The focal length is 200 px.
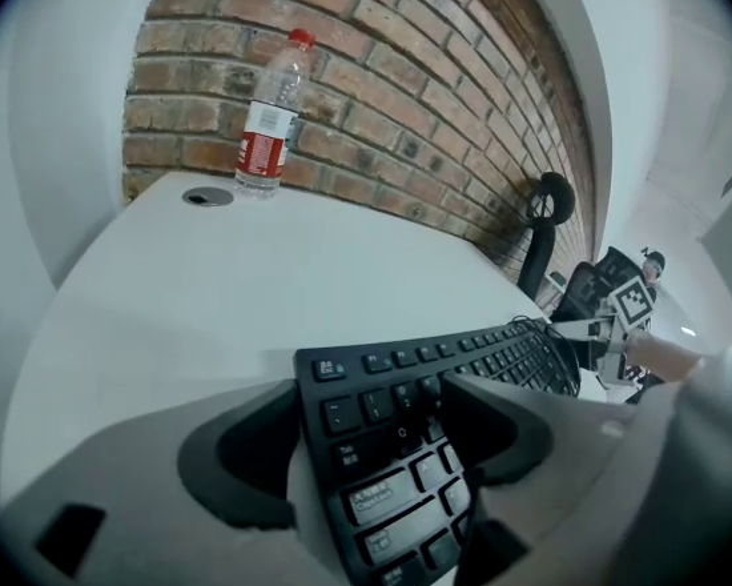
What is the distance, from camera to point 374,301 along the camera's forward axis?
0.19 metres

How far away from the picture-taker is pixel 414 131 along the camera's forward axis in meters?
0.32

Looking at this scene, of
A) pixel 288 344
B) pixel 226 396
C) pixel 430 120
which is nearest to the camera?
pixel 226 396

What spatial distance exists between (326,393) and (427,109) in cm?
46.6

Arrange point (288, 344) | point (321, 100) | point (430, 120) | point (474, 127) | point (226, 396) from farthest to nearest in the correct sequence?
1. point (474, 127)
2. point (430, 120)
3. point (321, 100)
4. point (288, 344)
5. point (226, 396)

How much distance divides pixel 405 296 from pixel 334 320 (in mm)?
96

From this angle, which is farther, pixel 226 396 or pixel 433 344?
pixel 433 344

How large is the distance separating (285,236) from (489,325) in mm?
289

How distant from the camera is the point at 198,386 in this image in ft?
0.27

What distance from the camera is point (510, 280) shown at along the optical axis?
51.0 cm

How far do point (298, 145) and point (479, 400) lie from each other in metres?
0.38

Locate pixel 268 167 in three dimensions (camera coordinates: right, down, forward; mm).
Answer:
(-125, -160, 215)

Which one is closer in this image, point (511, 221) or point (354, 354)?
point (354, 354)

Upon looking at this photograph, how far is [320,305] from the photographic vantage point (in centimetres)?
16.1

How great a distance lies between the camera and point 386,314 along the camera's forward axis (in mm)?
186

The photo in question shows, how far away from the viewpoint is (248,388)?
0.311 feet

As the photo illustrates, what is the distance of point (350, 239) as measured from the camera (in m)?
0.27

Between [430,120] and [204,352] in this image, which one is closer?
[204,352]

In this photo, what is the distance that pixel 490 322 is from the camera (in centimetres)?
26.4

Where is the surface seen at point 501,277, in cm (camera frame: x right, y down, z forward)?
(36.0, -3.8, 47.8)

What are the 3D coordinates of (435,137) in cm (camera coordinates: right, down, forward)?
(14.5, -32.0, 34.0)

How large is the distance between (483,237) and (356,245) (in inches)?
23.64

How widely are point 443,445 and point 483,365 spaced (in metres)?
0.07
